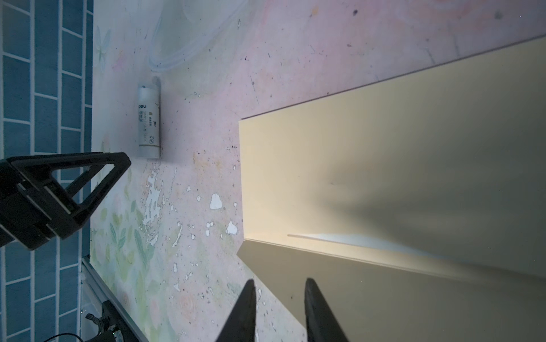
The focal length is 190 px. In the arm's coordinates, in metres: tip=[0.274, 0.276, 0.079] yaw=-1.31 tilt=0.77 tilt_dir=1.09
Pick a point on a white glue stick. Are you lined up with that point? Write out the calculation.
White glue stick: pixel (148, 93)
Where the gripper would land if it went straight down: (324, 251)
Offset right in the picture ~ -0.242 m
Offset up in the picture ~ 0.166 m
Picture right, in the arm's axes = (cos(yaw), sin(yaw)) = (cos(-1.31), sin(-1.31)) = (0.258, -0.966)
Picture up, in the arm's axes = (-sin(yaw), cos(yaw)) = (0.966, 0.258)
Move = offset right * picture right + offset up * picture up = -0.242 * (0.258, -0.966) + 0.166 * (0.966, 0.258) = (0.098, 0.277) m
Goal = tip + move = (0.274, 0.276) + (0.098, 0.277) = (0.372, 0.553) m
Distance to move = sqrt(0.098**2 + 0.277**2) = 0.294 m
Lined up (within 0.02 m)? 0.294 >= 0.02, so no
